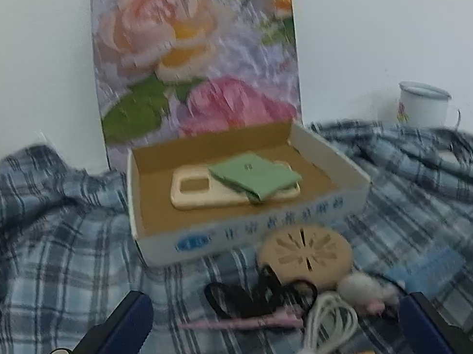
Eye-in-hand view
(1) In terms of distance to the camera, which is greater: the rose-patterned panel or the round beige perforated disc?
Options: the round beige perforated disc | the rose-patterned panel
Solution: the rose-patterned panel
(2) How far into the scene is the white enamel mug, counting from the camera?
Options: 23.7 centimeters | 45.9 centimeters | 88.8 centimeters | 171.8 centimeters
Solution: 45.9 centimeters
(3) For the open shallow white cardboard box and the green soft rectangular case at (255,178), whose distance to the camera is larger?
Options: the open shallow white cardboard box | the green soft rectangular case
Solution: the green soft rectangular case
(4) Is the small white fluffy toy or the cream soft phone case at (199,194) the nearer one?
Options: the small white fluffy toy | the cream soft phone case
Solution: the small white fluffy toy
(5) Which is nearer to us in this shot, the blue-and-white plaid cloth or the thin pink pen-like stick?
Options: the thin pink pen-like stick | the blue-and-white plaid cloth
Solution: the thin pink pen-like stick
